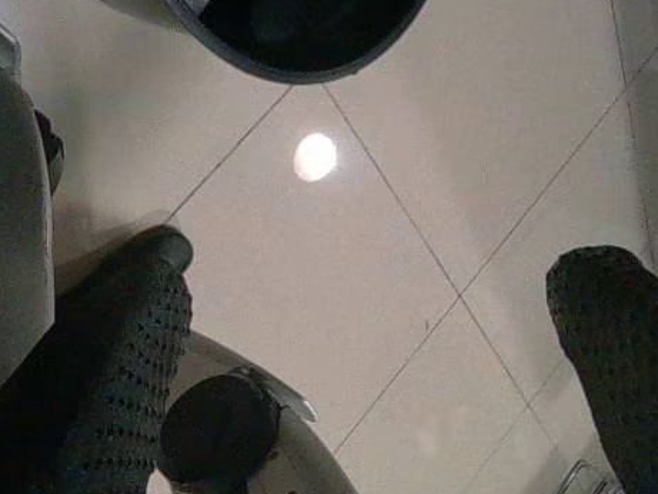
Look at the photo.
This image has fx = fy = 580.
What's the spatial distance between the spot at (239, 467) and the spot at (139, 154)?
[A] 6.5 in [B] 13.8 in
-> [B] 13.8 in
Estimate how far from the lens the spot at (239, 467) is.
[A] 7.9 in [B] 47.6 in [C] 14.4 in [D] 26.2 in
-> [C] 14.4 in
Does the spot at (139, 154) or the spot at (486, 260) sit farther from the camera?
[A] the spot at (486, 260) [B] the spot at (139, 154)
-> [A] the spot at (486, 260)
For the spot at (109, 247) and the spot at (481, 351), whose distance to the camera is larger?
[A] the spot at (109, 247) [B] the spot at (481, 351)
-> [B] the spot at (481, 351)
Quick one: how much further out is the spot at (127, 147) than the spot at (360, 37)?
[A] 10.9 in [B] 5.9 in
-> [B] 5.9 in
